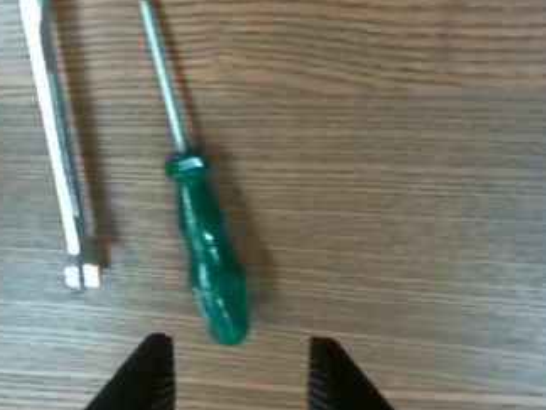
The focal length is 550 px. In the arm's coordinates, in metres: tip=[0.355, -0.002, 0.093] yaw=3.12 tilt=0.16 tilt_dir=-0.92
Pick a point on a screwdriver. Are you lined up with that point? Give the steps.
Screwdriver: at (218, 279)
Spot straight below the gripper: (272, 172)
Offset right in the image ≈ -0.017 m
Offset up in the image ≈ -0.034 m
Image right, in the arm's axes = (cos(yaw), sin(yaw)) = (cos(3.12), sin(3.12)) = (-1.000, 0.022)
Image up, in the arm's axes = (-sin(yaw), cos(yaw)) = (-0.022, -1.000)
Move = offset right × image right + offset up × image up = -0.017 × (-1.000, 0.022) + (-0.034) × (-0.022, -1.000) = (0.018, 0.034) m
Goal = tip + move = (0.355, -0.002) + (0.018, 0.034) = (0.373, 0.032) m
Length of the move = √(0.018² + 0.034²) = 0.038 m
Lined up (within 0.02 m)? 0.038 ≥ 0.02, so no
